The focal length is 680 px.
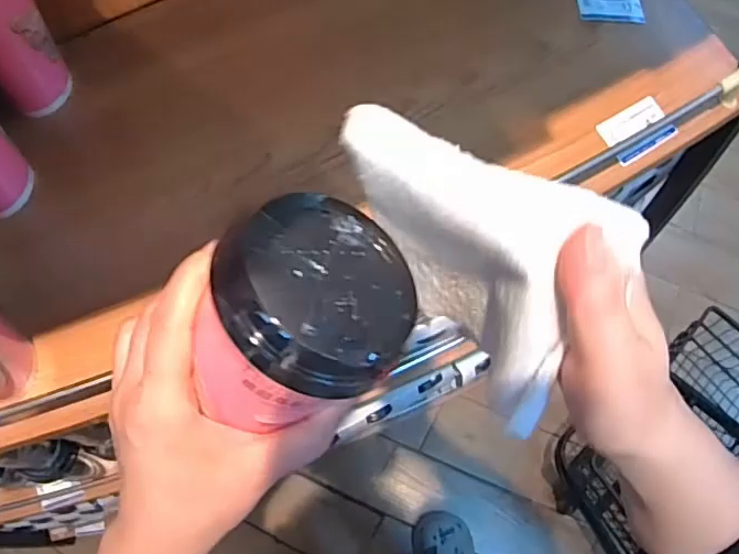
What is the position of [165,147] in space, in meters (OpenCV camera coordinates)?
(-0.168, -0.106, 0.534)

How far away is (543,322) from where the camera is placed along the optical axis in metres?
0.246

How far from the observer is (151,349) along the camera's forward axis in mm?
273

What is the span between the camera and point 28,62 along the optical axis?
48.8cm

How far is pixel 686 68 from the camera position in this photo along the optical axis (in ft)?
1.816

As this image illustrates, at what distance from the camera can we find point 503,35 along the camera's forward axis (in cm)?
57.0

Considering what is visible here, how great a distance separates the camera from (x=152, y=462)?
276 mm

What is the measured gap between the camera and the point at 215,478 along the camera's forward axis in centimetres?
28.3

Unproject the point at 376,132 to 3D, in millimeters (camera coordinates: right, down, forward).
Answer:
(3, -51, 237)

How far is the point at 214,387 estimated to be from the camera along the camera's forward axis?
0.286 meters

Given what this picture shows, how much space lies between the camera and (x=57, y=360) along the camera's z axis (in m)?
0.461

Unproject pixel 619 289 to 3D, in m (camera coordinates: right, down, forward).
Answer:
(0.088, 0.008, 0.228)
